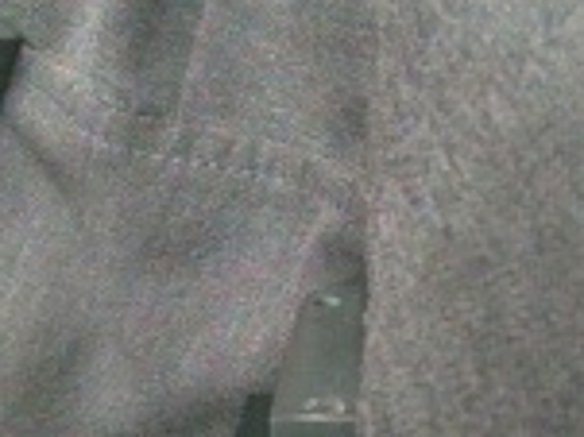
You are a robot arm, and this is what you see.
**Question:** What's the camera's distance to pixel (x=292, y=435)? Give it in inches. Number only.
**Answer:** 3.1

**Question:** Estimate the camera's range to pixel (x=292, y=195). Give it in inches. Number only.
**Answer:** 4.7

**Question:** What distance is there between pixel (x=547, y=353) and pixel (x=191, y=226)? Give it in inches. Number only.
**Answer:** 2.9

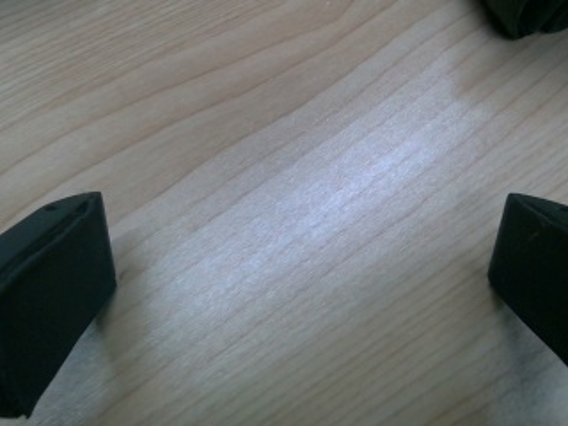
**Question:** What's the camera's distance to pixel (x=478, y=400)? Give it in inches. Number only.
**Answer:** 3.5

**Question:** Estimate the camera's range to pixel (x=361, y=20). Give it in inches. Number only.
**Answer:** 5.2

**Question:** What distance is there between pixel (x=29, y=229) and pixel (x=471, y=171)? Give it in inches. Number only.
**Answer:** 4.3

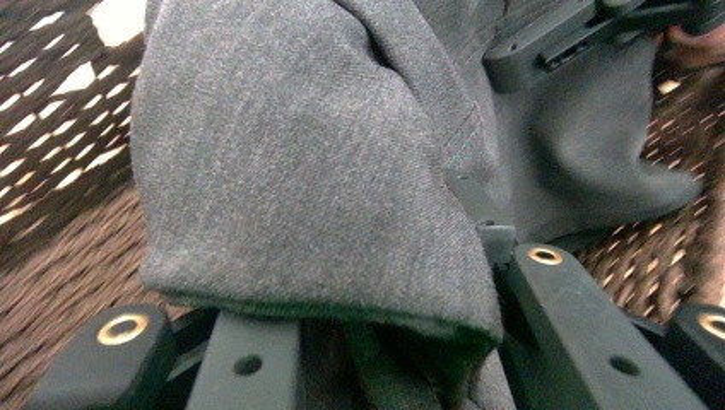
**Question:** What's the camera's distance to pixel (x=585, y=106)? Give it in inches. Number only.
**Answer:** 6.7

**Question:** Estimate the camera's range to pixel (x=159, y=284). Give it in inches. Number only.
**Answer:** 2.7

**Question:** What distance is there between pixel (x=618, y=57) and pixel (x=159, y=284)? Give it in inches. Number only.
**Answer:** 7.3

